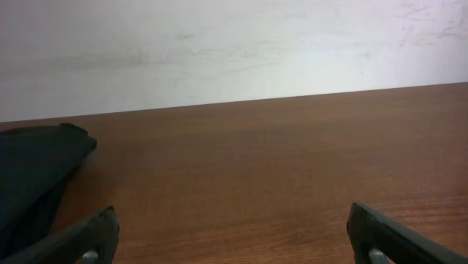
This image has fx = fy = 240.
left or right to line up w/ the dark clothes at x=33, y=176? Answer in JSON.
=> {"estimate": "left"}
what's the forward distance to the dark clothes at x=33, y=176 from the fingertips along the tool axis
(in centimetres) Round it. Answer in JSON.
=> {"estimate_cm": 14}
